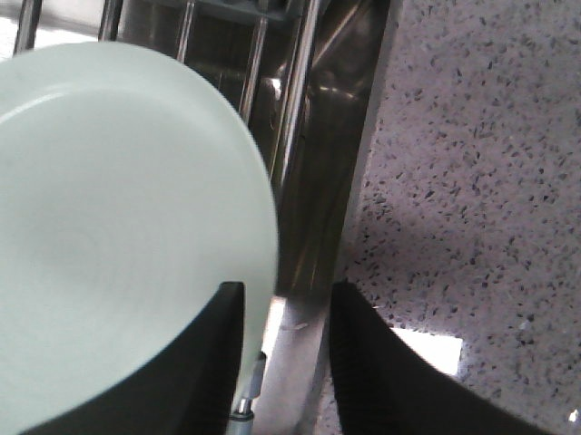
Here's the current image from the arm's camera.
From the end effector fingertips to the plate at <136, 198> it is 9 cm.
